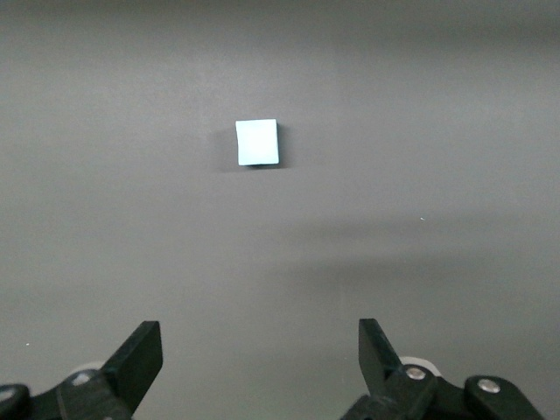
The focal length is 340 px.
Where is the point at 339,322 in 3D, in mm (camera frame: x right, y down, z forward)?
(99, 191, 595)

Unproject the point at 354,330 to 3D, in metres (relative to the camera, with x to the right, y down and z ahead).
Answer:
(0.127, 0.206, 0.598)

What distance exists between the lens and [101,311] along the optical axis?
589 mm

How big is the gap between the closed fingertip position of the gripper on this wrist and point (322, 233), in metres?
0.41

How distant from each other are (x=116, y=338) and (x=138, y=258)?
0.16m

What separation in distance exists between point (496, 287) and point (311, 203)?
1.175 feet

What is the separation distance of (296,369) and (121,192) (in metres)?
0.43

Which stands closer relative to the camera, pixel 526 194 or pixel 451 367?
pixel 526 194

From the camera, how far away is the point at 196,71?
51.8 centimetres

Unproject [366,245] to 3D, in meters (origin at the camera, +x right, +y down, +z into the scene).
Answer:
(0.140, 0.053, 0.570)

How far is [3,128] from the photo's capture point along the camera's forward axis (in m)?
0.53

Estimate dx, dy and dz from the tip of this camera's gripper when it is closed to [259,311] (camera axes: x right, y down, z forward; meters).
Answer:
(-0.030, 0.107, 0.426)

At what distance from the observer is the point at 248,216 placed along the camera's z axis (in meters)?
0.56

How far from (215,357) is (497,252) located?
524 millimetres

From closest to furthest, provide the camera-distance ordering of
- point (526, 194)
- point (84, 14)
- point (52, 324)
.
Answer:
point (84, 14), point (526, 194), point (52, 324)

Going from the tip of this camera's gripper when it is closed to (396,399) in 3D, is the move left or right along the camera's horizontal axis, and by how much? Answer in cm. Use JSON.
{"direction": "right", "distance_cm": 4.2}

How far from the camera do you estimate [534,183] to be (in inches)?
21.77

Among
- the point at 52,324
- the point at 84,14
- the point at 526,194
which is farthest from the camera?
the point at 52,324

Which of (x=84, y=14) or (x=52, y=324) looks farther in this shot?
(x=52, y=324)

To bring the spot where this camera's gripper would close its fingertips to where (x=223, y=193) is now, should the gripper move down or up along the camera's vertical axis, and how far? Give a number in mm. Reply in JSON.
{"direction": "up", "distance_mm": 95}

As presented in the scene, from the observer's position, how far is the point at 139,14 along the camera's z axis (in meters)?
0.50

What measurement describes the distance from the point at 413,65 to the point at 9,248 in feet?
2.38

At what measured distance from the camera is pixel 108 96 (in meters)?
0.52

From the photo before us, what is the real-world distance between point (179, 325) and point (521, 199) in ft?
2.04

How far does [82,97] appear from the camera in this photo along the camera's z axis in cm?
52.3

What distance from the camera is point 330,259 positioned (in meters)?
0.57
